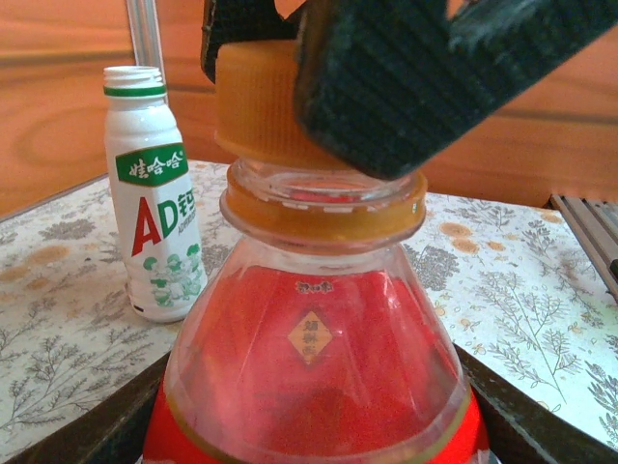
Compute the depth of the white bottle at (147, 157) in camera coordinates. Answer in centimeters. Tell me briefly.
25.9 cm from the camera.
Is the white bottle at (147, 157) more than 3.9 cm wide, edge to edge?
yes
What's your best estimate of how long the white bottle at (147, 157) is? Answer in centimeters. Answer in a sentence.
It's about 19.8 cm long.
I'd like the distance from the camera to the red bottle at (314, 353). Answer in centimeters. Tell me briefly.
Roughly 6.5 cm from the viewpoint.
Estimate the true distance between the white bottle at (147, 157) and the red bottle at (314, 353). Answer in centimeters. Tell me briefly.
Looks like 23.5 cm.
